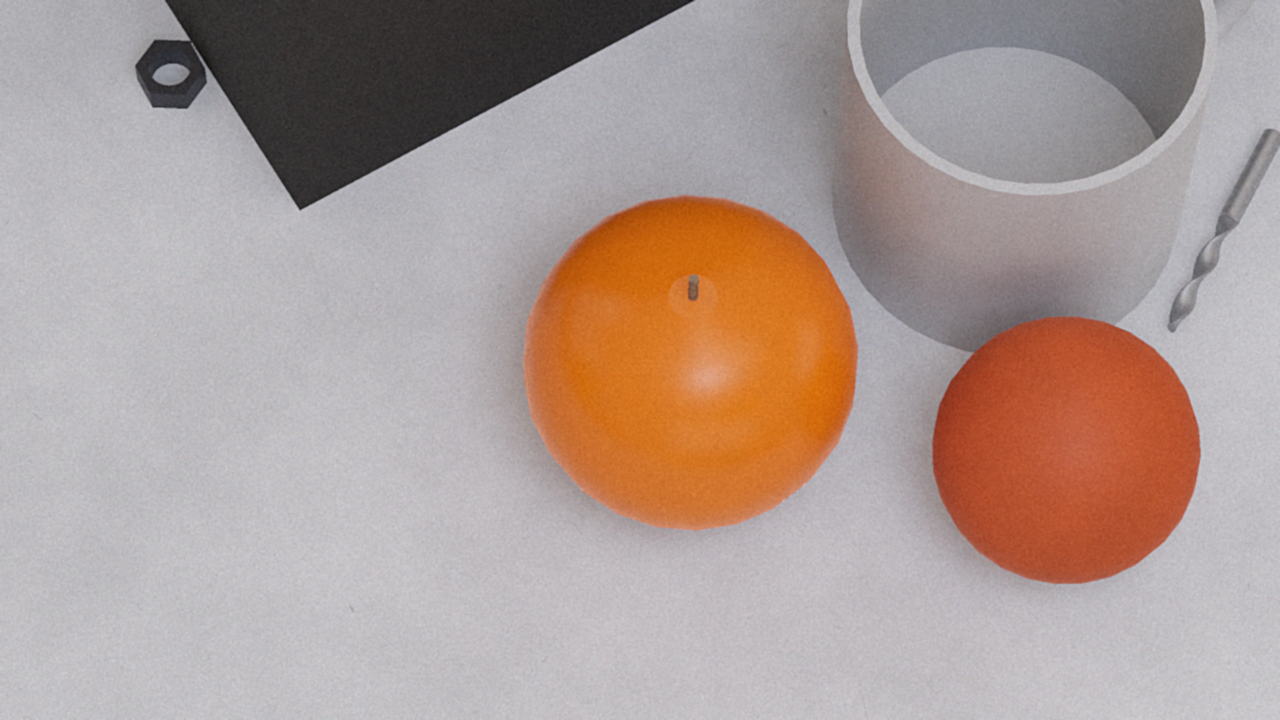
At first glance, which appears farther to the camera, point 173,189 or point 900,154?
point 173,189

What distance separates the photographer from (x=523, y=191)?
1.390 m

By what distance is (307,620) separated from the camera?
1340 millimetres

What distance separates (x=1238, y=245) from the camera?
1.385m

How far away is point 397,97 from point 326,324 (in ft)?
0.203

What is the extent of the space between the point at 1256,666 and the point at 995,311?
0.364ft

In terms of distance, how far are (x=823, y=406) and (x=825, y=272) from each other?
36 mm

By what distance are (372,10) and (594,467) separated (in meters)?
0.126

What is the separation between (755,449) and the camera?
1.296m

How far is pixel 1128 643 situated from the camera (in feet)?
4.394

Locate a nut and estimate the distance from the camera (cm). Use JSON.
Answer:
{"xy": [166, 56], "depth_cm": 140.1}

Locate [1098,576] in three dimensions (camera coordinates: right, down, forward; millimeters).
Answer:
(113, 53, 1315)

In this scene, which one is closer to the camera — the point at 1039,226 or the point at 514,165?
the point at 1039,226

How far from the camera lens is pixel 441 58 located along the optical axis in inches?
53.49

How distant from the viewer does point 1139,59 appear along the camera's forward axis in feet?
4.513

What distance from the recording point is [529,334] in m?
1.320

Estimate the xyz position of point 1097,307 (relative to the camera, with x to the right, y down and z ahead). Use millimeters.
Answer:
(117, -13, 1357)
